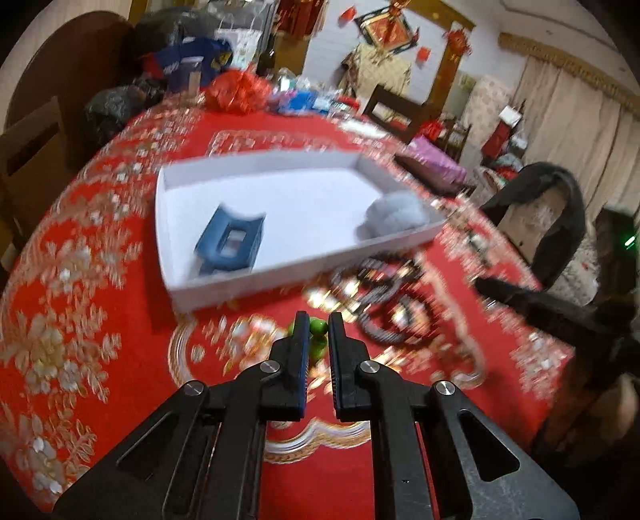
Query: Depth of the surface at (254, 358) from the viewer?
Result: ~6.5in
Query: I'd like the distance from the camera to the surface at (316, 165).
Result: ~15.2in
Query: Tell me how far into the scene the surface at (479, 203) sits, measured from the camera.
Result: ~89.1in
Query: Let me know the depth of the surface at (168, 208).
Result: ~10.0in
